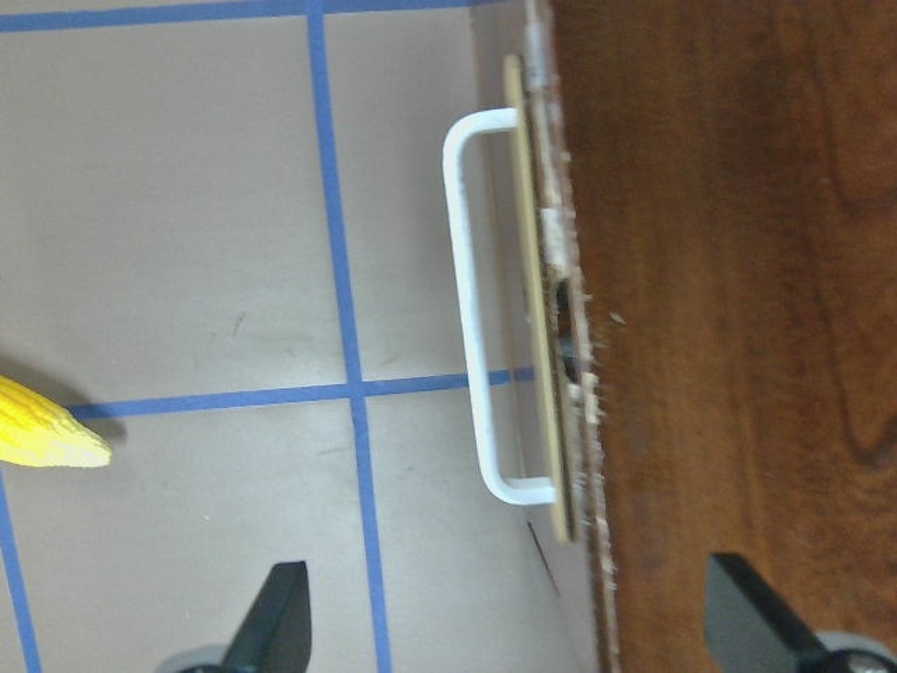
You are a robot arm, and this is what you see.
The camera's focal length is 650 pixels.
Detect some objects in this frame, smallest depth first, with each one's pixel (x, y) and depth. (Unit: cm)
brown wooden door: [733, 168], 22.1 cm
yellow banana: [35, 431], 37.5 cm

